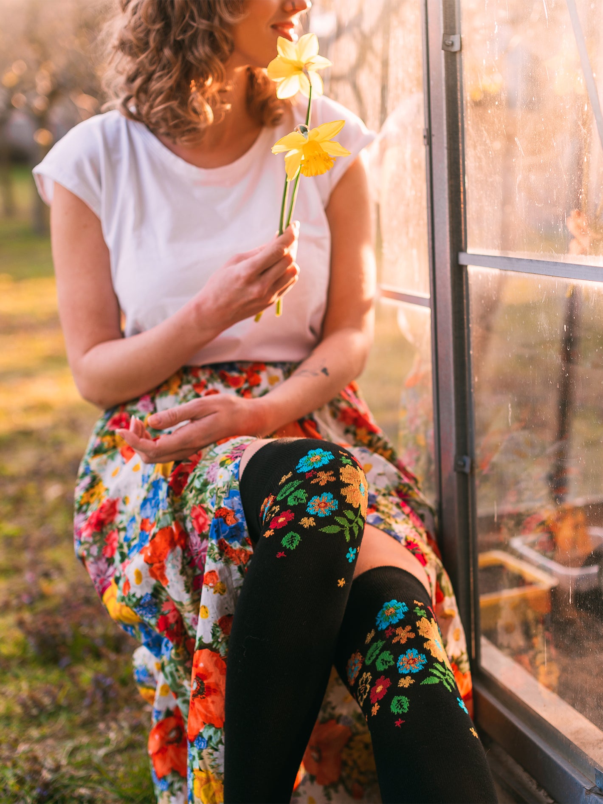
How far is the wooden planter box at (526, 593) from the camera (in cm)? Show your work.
Opposite edges: (479, 596), (551, 596)
True size ≈ 11.0 cm
Apparent size = 551 − 479 = 72 px
Focal length ≈ 720 px
Depth = focal length × true size ÷ apparent size = 720 × 11.0 ÷ 72 = 110.0 cm
